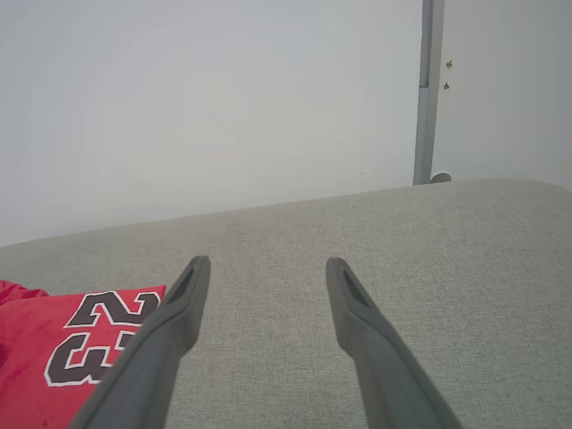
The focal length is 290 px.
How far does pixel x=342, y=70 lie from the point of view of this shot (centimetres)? 52.2 centimeters
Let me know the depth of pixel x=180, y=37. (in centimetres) 48.9 centimeters
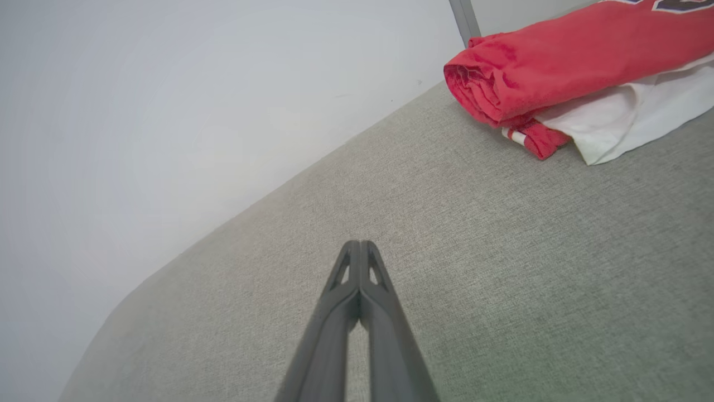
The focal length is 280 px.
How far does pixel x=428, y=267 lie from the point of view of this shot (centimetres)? 18.1 centimeters
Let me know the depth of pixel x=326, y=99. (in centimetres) 55.6 centimeters
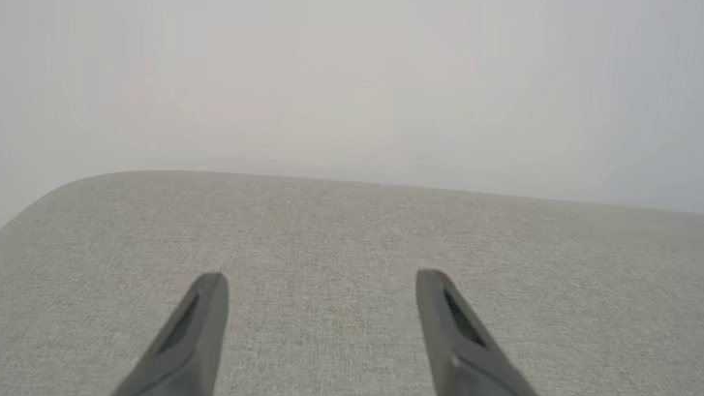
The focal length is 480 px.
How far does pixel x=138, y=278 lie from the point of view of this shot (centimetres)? 31.3 centimeters
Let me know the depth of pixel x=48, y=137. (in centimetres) 59.9 centimeters
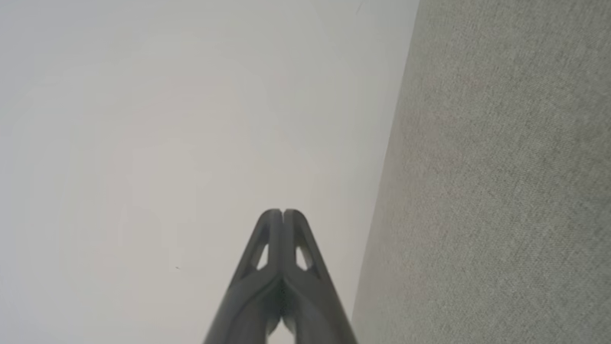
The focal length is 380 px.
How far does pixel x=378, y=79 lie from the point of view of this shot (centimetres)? 57.5 centimeters
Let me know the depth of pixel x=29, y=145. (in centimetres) 52.8 centimeters
